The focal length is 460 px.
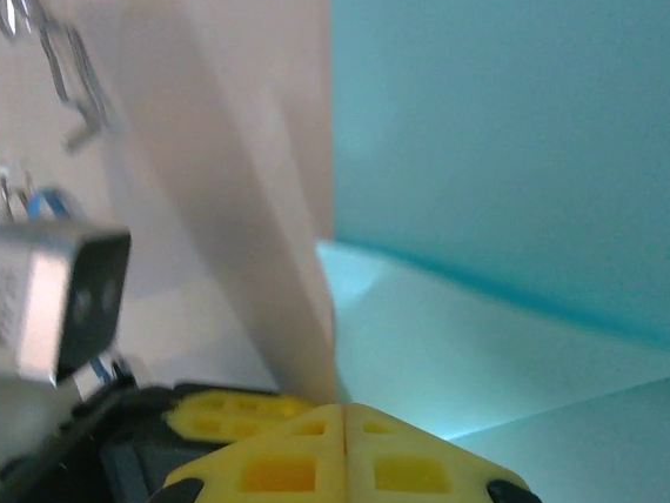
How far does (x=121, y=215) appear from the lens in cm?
27.4

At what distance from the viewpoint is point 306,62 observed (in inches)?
5.16

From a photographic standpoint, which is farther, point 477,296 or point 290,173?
point 290,173

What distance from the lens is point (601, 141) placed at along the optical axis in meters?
0.082

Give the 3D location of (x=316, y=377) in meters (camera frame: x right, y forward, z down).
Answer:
(-0.007, 0.166, 0.046)

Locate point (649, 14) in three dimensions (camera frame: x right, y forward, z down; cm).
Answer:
(5.0, 7.3, -3.7)

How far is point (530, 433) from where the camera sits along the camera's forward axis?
107 mm

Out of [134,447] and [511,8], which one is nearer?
[511,8]

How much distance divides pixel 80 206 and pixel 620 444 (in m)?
0.350

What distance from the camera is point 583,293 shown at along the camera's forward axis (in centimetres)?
9.1

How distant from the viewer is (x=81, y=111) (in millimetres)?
280

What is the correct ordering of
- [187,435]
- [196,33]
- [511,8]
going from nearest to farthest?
[511,8]
[187,435]
[196,33]

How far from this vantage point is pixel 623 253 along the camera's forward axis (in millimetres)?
84

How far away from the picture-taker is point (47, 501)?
112mm

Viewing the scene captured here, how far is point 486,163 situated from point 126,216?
23.0 centimetres

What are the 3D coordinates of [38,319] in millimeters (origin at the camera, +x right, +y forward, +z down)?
(-80, 124, 18)

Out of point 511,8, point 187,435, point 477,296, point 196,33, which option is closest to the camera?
point 511,8

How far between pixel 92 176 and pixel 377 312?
9.56 inches

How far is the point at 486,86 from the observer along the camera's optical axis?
0.095 meters

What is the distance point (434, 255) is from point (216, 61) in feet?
0.349

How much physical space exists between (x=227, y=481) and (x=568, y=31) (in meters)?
0.092

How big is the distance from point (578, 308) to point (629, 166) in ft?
0.095

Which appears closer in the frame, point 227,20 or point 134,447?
point 134,447
